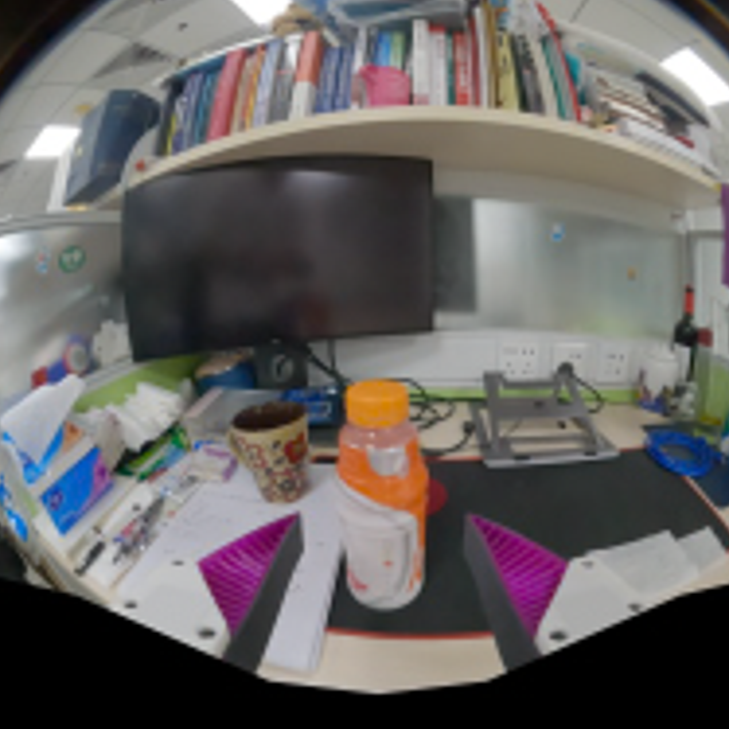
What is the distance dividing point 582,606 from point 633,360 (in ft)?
2.567

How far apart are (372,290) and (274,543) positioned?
533 millimetres

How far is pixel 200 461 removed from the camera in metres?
0.438

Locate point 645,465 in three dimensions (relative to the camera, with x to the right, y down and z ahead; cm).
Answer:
(41.1, 14.2, 35.2)

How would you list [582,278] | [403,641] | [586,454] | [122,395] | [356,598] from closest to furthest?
[403,641]
[356,598]
[586,454]
[122,395]
[582,278]

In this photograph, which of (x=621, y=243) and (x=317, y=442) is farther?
(x=621, y=243)

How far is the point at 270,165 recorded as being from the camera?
50.8 cm

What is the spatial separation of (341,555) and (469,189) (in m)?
0.697

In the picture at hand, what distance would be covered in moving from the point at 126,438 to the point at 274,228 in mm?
425

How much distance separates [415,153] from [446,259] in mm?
235

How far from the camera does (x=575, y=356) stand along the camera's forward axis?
63.1 cm

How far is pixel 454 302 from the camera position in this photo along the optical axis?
0.701 metres

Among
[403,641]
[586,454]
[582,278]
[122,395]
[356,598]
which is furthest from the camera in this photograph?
[582,278]

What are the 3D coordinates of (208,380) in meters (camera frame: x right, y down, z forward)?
(-0.296, 0.026, 0.598)

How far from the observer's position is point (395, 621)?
212mm

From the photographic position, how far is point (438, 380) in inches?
27.87

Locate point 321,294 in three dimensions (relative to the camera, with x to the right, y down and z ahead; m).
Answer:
(-0.076, -0.124, 0.589)

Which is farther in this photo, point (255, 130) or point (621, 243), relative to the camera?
point (621, 243)

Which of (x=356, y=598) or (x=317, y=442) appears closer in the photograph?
(x=356, y=598)

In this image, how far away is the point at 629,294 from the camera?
615 millimetres

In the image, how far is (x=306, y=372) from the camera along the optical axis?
0.636 meters

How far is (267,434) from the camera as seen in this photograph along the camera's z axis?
33.6 centimetres

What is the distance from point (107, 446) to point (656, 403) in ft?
3.234
